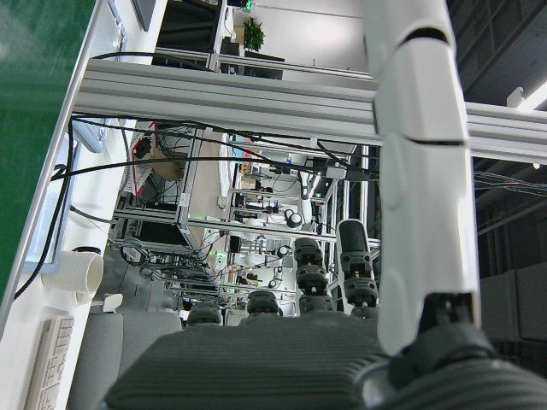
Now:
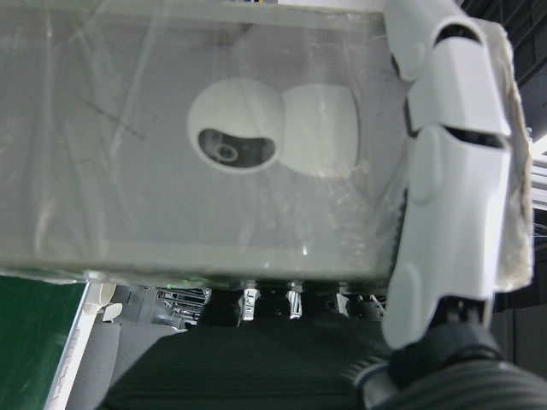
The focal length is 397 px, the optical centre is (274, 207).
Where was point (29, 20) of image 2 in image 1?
out of view
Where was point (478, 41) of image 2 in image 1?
moved
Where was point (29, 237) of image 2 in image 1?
out of view
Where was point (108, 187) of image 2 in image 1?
out of view
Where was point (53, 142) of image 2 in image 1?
out of view
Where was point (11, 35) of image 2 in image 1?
out of view
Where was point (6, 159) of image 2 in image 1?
out of view
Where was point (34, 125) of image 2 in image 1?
out of view
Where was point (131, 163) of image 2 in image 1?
out of view
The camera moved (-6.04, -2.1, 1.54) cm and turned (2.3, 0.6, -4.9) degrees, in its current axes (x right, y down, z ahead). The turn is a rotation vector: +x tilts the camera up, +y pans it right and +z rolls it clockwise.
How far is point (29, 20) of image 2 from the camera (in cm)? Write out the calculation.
In image 1: out of view, so can't triangulate
Depth ≈ 14.3 cm
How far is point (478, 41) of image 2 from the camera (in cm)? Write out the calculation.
In image 1: it moved, so can't triangulate
Depth ≈ 12.3 cm
